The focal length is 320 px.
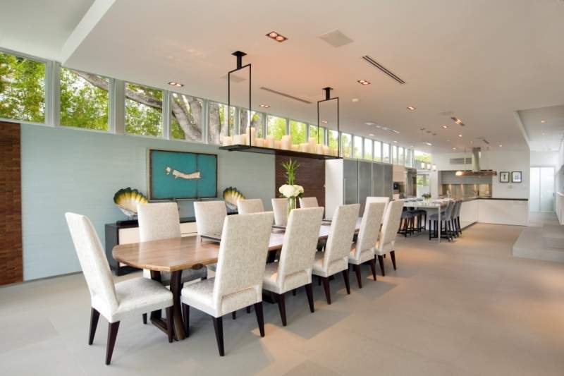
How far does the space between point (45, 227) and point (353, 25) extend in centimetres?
451

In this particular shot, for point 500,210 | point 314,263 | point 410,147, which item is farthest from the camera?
point 410,147

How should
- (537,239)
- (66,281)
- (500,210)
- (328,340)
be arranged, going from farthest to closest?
(500,210), (537,239), (66,281), (328,340)

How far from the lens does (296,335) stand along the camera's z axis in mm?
2666

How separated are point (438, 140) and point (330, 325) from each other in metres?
8.84

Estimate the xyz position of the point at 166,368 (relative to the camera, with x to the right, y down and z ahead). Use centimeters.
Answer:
(-78, 122, 218)

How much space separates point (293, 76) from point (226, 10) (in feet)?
5.73

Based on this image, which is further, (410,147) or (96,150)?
(410,147)

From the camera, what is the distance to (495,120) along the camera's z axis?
699cm

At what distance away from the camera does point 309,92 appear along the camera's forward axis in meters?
5.08

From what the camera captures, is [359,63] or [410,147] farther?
[410,147]

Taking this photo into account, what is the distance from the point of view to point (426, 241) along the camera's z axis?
7.22m

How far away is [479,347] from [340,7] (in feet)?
9.57

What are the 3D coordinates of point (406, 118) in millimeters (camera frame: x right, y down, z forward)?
(2679, -1487, 6938)

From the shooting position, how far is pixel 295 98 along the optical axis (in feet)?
17.9

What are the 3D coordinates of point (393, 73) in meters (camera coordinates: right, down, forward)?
(1.45, -1.49, 4.18)

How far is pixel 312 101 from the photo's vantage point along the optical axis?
18.5 feet

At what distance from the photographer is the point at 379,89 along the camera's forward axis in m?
4.87

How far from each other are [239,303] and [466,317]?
2.17m

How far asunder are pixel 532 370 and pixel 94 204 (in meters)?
5.18

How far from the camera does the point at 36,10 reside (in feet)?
10.6

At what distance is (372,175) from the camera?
9.73m

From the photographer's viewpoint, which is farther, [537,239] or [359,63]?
[537,239]
